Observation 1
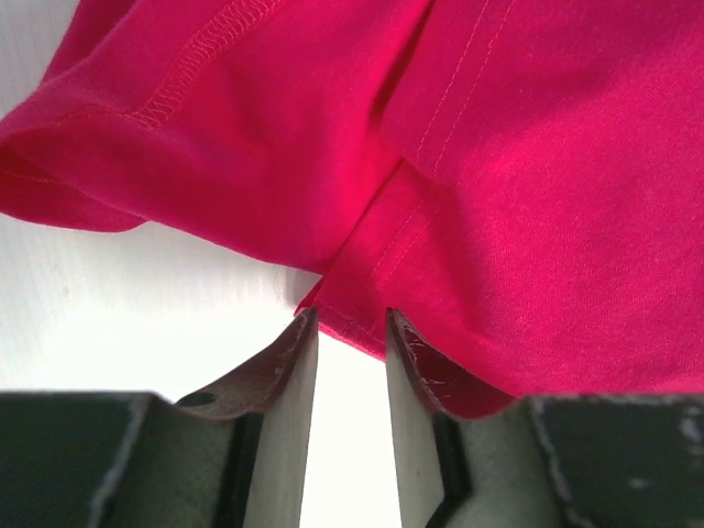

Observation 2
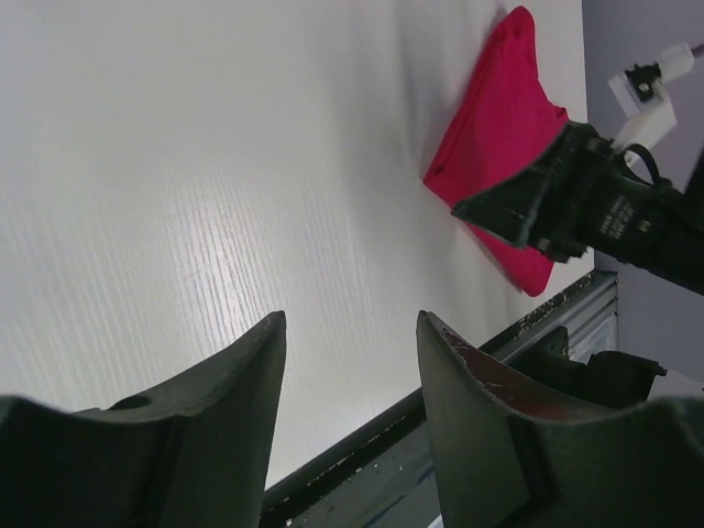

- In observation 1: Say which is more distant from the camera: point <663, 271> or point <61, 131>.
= point <663, 271>
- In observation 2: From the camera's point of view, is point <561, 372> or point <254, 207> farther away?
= point <561, 372>
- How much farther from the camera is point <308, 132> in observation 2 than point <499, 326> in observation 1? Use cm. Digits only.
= 18.5
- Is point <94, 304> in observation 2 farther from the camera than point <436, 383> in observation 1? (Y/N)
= Y
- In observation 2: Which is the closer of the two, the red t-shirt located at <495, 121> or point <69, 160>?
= point <69, 160>
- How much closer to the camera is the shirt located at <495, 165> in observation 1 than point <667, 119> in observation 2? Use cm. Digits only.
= 18.8
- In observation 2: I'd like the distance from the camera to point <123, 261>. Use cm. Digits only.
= 25.5
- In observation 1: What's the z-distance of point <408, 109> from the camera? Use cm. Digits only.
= 12.5
